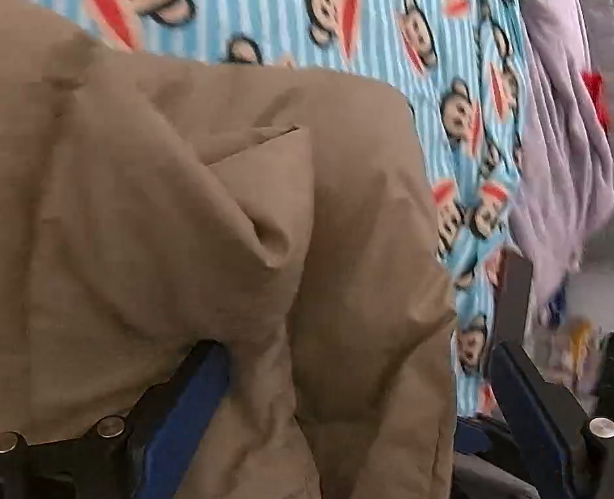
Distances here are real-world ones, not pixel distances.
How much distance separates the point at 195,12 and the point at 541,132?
47.5cm

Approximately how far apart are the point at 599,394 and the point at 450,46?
36.1 cm

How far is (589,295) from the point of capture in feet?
3.184

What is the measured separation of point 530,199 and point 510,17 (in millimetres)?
250

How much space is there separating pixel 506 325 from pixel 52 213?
0.487 metres

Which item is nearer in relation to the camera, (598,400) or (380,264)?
(380,264)

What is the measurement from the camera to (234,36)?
220 millimetres

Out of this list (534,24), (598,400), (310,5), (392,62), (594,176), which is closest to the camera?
(598,400)

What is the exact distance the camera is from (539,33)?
0.446m

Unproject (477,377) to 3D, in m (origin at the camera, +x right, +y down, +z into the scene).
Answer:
(0.194, 0.151, 0.421)

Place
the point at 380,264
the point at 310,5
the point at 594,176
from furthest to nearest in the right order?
the point at 594,176, the point at 310,5, the point at 380,264

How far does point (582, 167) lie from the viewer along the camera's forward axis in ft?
1.809

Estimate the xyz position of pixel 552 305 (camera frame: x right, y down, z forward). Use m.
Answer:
(0.730, 0.177, 1.041)

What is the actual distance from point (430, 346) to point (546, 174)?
49.2cm

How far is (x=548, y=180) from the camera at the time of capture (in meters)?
0.494

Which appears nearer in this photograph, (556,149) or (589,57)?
(556,149)

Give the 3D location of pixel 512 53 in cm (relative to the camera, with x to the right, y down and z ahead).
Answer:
(25.9, -25.4, 42.6)

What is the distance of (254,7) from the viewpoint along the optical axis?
0.744 feet

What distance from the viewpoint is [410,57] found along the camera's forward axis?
0.339m

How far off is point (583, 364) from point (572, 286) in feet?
0.801

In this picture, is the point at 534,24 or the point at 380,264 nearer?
the point at 380,264

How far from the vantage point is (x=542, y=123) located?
0.477m

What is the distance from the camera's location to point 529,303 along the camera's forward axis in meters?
0.489
